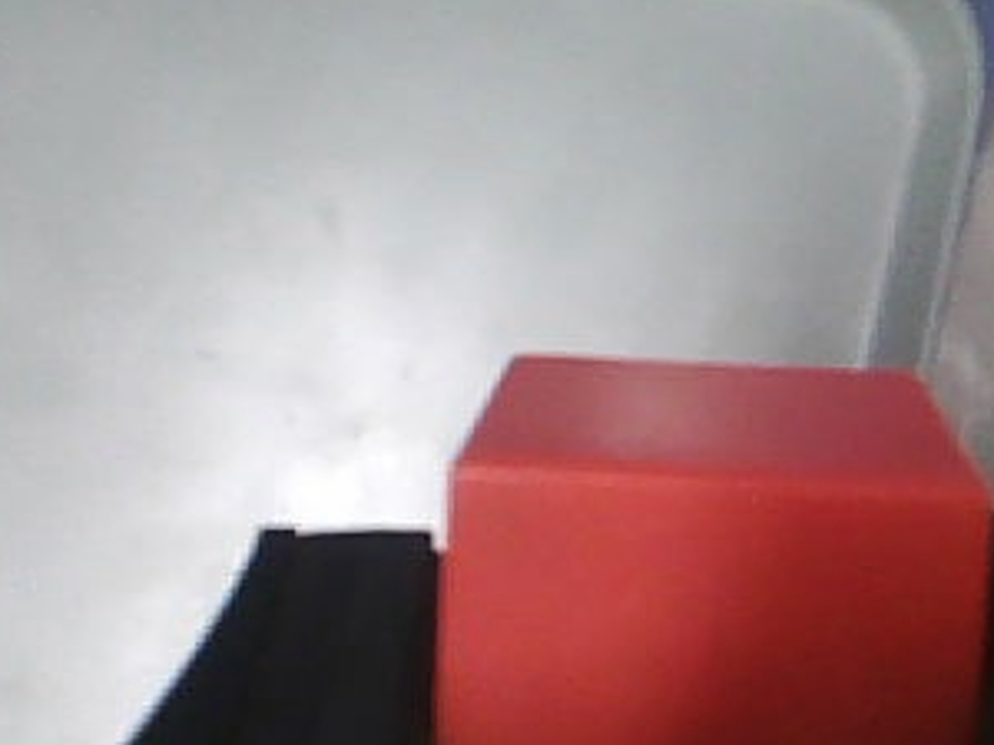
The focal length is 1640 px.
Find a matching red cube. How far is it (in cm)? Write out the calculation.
Pixel: (717, 663)
Endpoints: (437, 666), (979, 696)
Apparent size = √((979 - 437)² + (696 - 666)²) = 543 px
Physical size ≈ 3.4 cm
Depth = focal length · physical size / apparent size = 1640 · 3.4 / 543 = 10.3 cm
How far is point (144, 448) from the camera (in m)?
0.31
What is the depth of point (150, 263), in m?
0.32
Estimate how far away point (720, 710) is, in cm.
10.4
